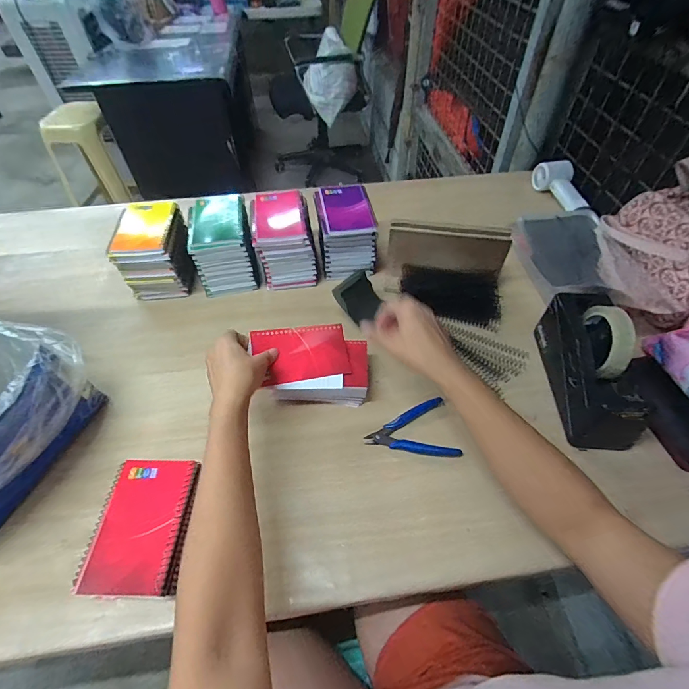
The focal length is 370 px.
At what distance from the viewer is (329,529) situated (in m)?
0.445

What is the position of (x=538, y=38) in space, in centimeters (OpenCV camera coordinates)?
(45.1, -71.2, 86.1)

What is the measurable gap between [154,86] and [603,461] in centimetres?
254.2

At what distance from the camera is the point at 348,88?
2451mm

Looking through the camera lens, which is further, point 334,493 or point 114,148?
point 114,148

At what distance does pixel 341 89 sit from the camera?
2.404 metres

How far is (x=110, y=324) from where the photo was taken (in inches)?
26.42

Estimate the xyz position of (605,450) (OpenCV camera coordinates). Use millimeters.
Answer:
(351, 143, 498)

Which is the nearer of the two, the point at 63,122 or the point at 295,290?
the point at 295,290

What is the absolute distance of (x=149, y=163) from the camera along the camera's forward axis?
7.585ft

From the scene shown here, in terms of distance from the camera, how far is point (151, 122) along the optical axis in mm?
2136

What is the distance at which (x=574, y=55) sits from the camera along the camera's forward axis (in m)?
0.851

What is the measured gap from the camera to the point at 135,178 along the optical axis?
238.0cm

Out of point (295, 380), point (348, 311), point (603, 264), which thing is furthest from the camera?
point (603, 264)

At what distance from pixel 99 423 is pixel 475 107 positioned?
4.818 ft

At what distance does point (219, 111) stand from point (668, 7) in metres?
2.062

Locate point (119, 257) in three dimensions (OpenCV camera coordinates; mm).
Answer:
(-375, -144, 617)

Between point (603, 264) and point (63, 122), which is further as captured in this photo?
point (63, 122)

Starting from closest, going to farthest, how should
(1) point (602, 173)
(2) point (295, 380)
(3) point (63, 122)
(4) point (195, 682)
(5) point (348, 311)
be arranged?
1. (4) point (195, 682)
2. (2) point (295, 380)
3. (5) point (348, 311)
4. (1) point (602, 173)
5. (3) point (63, 122)

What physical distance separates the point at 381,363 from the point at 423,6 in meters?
1.893

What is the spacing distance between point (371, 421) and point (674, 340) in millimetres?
479

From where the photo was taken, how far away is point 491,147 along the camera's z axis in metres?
1.222

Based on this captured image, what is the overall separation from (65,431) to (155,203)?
432 mm
